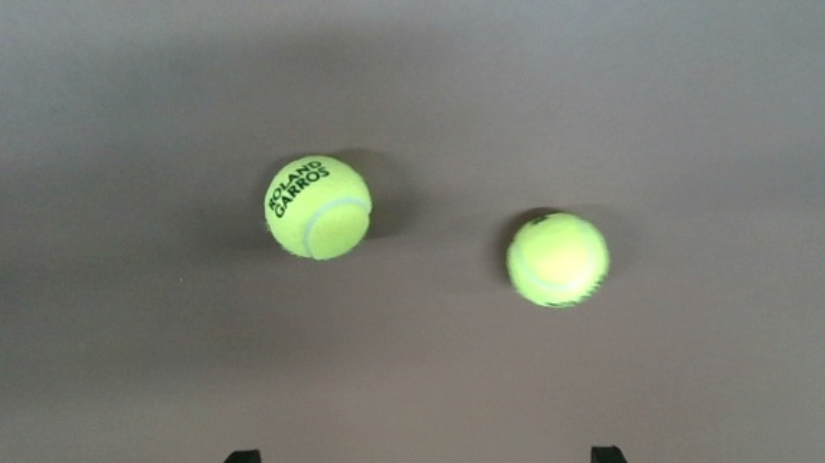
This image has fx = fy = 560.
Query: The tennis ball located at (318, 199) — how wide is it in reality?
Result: Something like 6.5cm.
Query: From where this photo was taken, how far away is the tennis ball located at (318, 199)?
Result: It's 33.9cm away.
